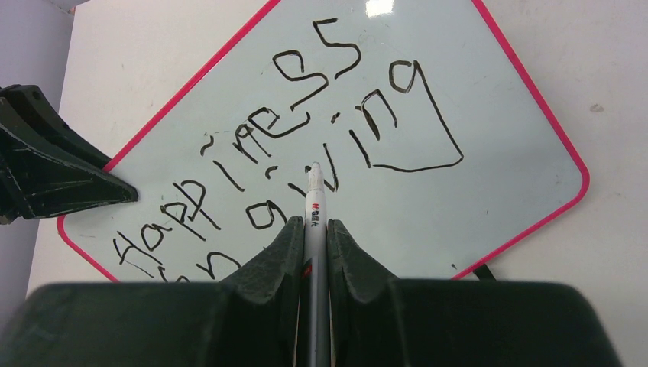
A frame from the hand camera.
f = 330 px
Of point column 276, row 156 and the marker @ column 314, row 200, the one farther from the camera is point column 276, row 156.
Measured in 3D, the distance from point column 156, row 235 to the marker @ column 314, row 200 is 23 centimeters.
Ranking point column 156, row 235 and point column 211, row 116 by depth, the farther comes out as point column 156, row 235.
From the camera's viewpoint, the farther of point column 453, row 73 and point column 162, row 192 is point column 162, row 192.
